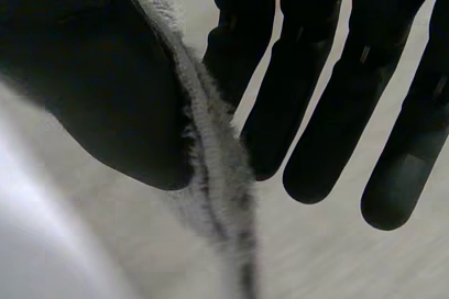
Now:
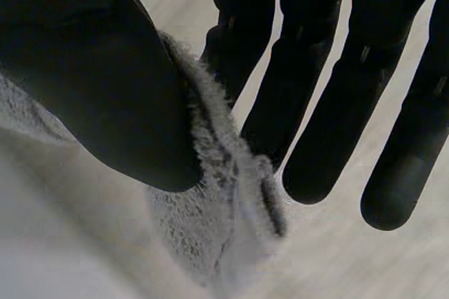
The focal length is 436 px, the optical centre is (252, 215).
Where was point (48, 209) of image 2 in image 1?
[81, 233]
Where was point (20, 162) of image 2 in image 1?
[58, 183]
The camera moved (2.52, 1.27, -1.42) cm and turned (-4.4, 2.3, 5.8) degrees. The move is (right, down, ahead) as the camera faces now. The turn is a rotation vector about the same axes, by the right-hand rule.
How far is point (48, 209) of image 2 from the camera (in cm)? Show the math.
Same point in image 1: (81, 233)
Lens distortion: small
Corrected for the turn = (81, 233) rotated by (4.4, -2.3, -5.8) degrees = (62, 218)
Shift in x = 62 - 48 = 14 px
Pixels from centre = 62 - 252 = -190 px
Depth = (focal length × move right - pixels from centre × move ahead) / shift = (436 × 2.52 - (-190) × (-1.42)) / 14 = (1098.72 - 269.8) / 14 = 828.92 / 14 = 59.2 cm
